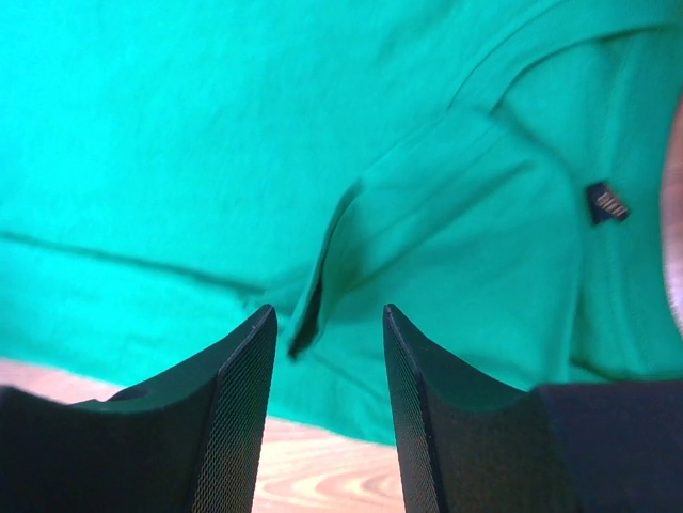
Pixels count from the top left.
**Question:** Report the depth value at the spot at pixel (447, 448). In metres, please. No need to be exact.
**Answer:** I'd estimate 0.06 m.

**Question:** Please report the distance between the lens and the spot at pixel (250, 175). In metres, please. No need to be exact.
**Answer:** Approximately 0.24 m.

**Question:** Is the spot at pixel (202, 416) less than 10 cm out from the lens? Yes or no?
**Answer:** yes

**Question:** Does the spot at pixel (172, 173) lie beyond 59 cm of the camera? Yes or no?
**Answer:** no

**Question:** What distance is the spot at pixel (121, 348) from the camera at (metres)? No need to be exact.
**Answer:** I'd estimate 0.32 m.

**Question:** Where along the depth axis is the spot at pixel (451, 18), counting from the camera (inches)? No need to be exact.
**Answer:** Somewhere near 7 in.

